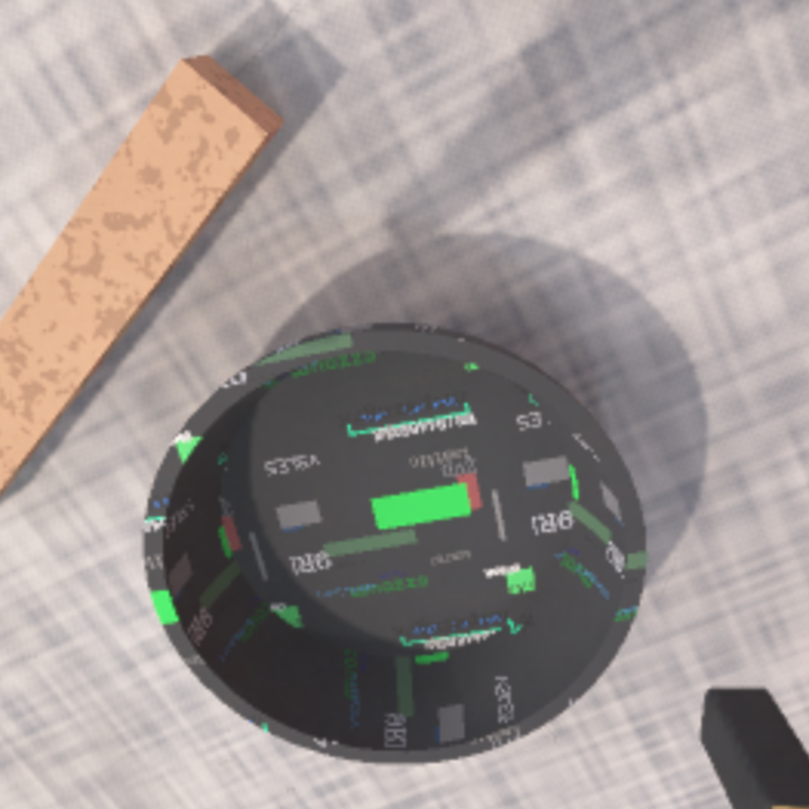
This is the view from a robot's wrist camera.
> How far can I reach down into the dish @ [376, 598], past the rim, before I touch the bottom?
About 1 inch
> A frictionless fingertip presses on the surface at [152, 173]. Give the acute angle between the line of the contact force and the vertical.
About 0°
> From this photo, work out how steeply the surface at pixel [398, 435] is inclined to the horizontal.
About 0°
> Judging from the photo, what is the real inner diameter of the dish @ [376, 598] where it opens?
About 4 inches
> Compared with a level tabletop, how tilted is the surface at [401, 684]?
About 70°
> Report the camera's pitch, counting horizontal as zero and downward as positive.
About 68°
